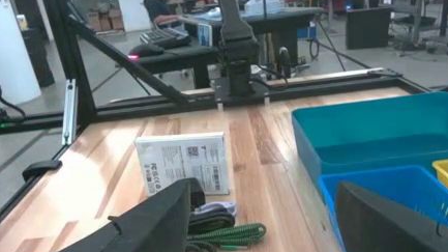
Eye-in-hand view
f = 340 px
With 0.74 m more along my pointing direction, would I still be short of the box @ (187, 155)? Return a boolean. False
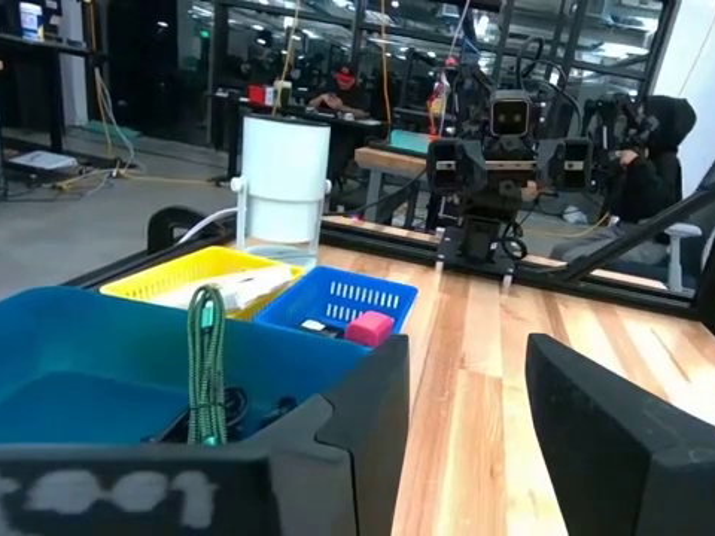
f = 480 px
With 0.12 m more along my pointing direction, would I still be short of the blue tray @ (70, 358)? Return a boolean. True
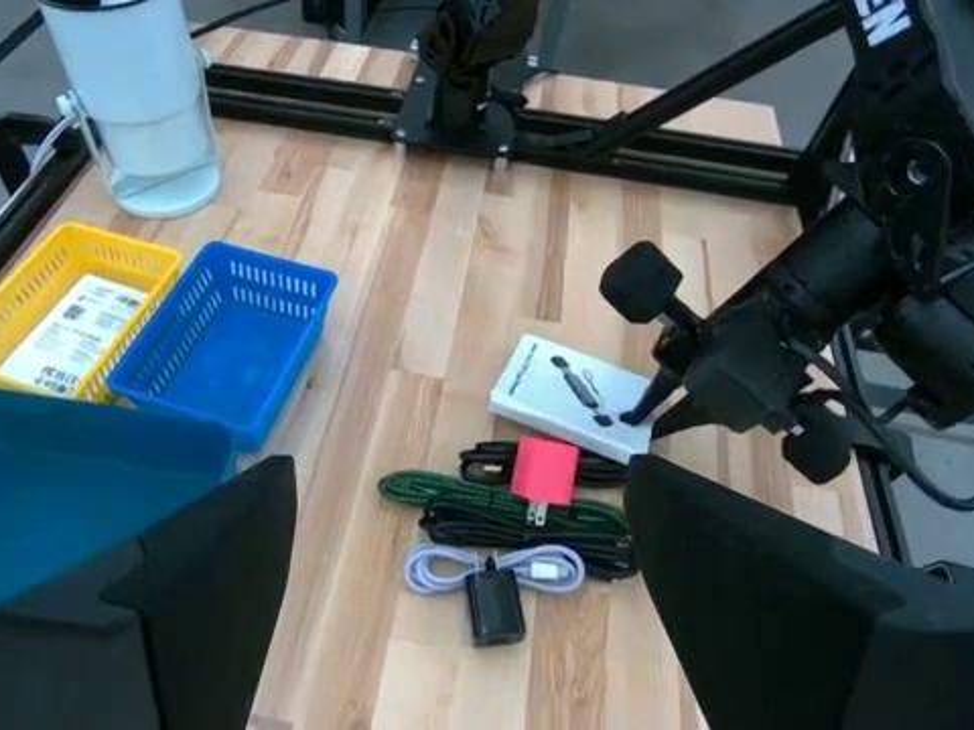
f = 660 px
With 0.2 m more along my pointing direction, would I still be short of the blue tray @ (212, 363)? Return a boolean. True
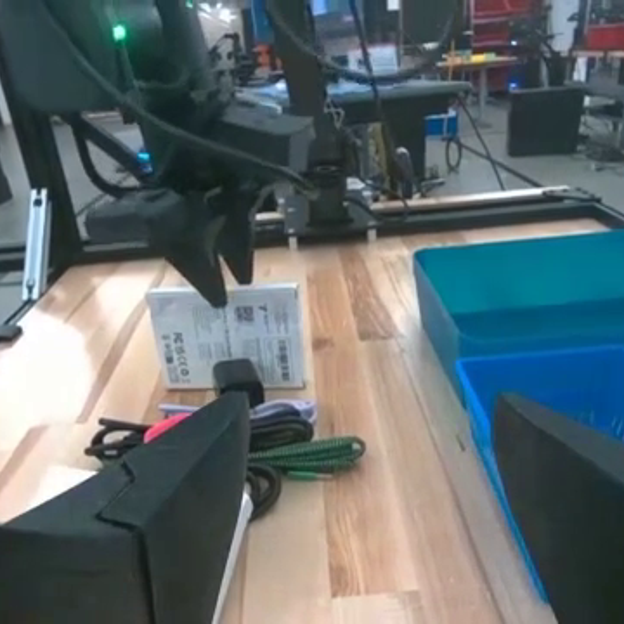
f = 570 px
With 0.2 m more along my pointing direction, would I still be short of the box @ (250, 330)? Return a boolean. True
